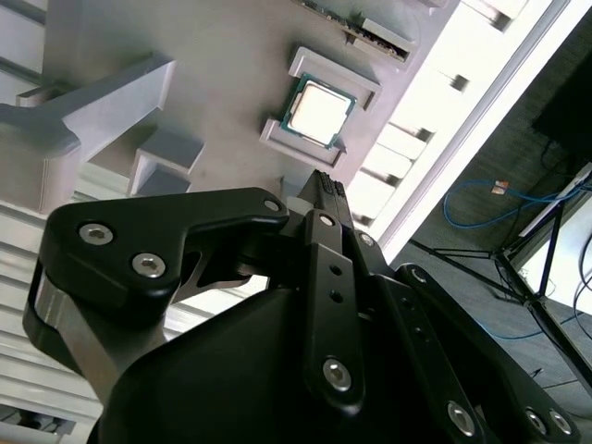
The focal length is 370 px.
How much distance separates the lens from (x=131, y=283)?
0.068m

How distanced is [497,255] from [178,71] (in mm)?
1250

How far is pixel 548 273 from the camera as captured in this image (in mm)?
1017

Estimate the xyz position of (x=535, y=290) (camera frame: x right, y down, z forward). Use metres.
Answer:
(0.838, 0.248, 1.266)

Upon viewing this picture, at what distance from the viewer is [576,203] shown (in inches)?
44.07

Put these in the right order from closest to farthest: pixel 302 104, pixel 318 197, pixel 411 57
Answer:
pixel 318 197
pixel 411 57
pixel 302 104

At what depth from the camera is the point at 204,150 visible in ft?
0.851

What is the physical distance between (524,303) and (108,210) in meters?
1.182

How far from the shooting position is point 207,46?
0.224 m

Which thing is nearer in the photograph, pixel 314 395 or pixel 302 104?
pixel 314 395

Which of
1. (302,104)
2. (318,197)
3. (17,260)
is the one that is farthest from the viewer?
(17,260)

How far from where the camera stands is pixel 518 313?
5.062ft

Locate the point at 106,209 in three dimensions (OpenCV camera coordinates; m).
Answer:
(-0.042, -0.002, 0.082)

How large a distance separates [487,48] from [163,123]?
0.217 m

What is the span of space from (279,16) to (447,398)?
0.707 feet

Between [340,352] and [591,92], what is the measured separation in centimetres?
127.8

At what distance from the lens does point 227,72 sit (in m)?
0.232

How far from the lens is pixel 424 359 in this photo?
0.250ft

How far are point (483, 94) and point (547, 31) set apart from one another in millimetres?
48

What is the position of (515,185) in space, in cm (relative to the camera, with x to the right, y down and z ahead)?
(74.1, -11.6, 122.0)

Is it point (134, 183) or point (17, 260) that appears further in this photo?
point (17, 260)

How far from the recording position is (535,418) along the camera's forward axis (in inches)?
3.08

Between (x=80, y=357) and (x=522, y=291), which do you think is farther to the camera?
(x=522, y=291)
